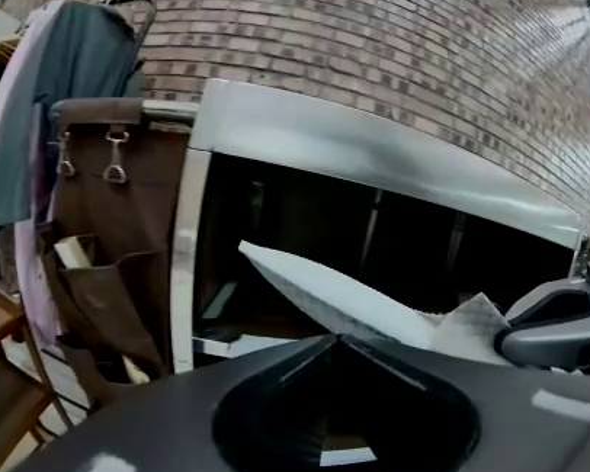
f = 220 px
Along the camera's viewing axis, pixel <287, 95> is 0.21 meters out.
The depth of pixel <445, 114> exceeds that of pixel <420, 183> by 0.45 meters.
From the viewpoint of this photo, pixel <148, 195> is 0.25 meters away.
